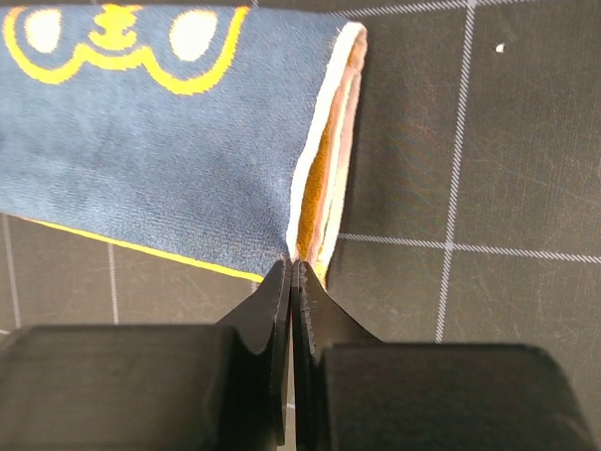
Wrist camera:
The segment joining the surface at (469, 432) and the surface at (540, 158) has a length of 0.173 m.
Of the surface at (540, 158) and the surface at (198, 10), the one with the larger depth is the surface at (198, 10).
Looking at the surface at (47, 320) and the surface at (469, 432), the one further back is the surface at (47, 320).
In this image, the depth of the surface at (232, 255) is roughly 0.174 m.
